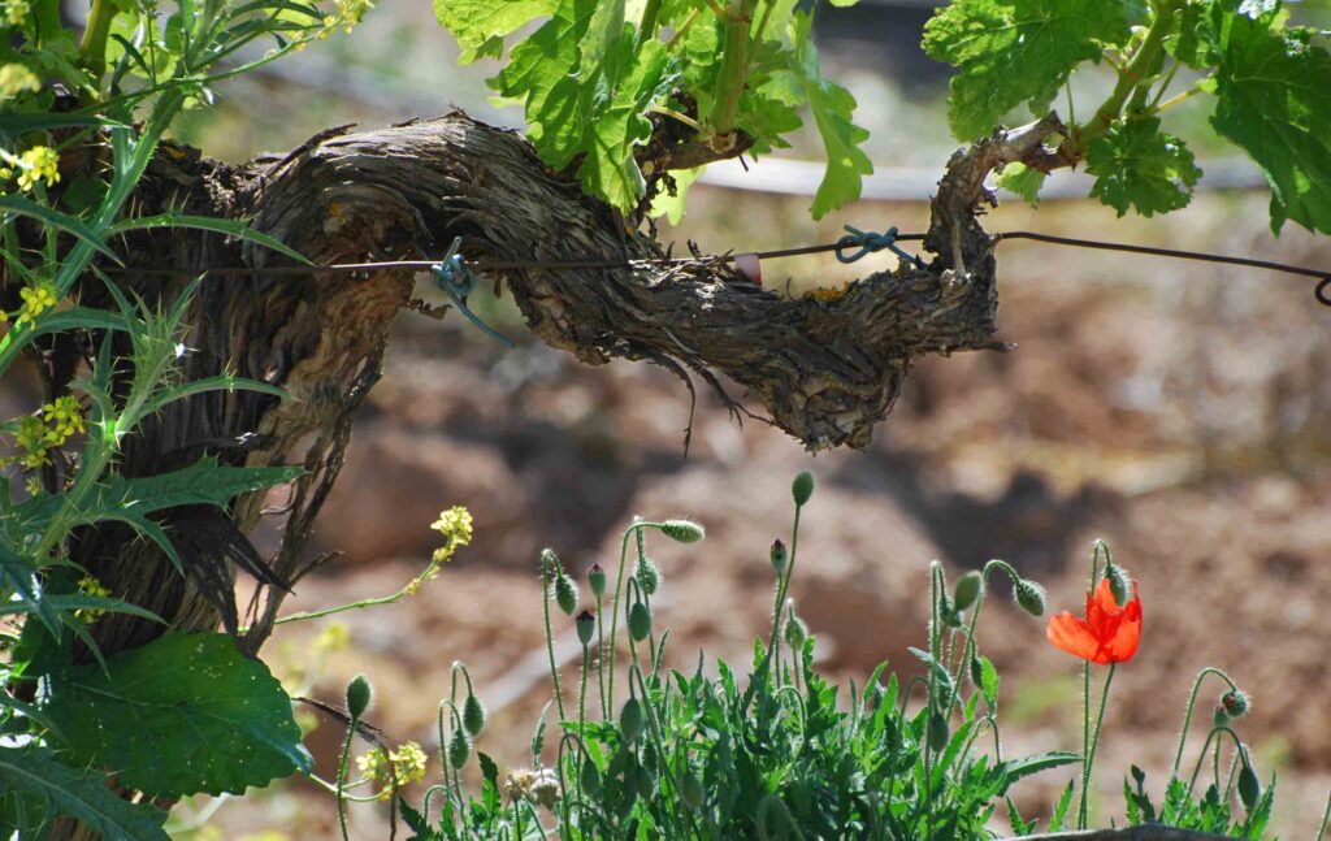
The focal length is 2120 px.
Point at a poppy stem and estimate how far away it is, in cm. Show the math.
Pixel: (1093, 741)
Endpoints: (1078, 828), (1110, 663)
Apparent span = sqrt((1110 - 1078)^2 + (828 - 663)^2) = 168 px
Real span ≈ 8.6 cm
Distance from the camera = focal length * real span / apparent span = 2120 * 8.6 / 168 = 108.5 cm
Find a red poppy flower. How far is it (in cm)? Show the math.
Pixel: (1100, 628)
Endpoints: (1049, 640), (1141, 618)
Apparent span = sqrt((1141 - 1049)^2 + (640 - 618)^2) = 95 px
Real span ≈ 4.9 cm
Distance from the camera = focal length * real span / apparent span = 2120 * 4.9 / 95 = 109.3 cm
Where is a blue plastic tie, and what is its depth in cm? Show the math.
Pixel: (460, 286)
Endpoints: (443, 256), (508, 347)
Apparent span = sqrt((508 - 443)^2 + (347 - 256)^2) = 112 px
Real span ≈ 5.6 cm
Distance from the camera = focal length * real span / apparent span = 2120 * 5.6 / 112 = 106.0 cm
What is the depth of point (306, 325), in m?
1.120
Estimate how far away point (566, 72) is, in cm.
105.8
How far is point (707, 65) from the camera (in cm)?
110.8
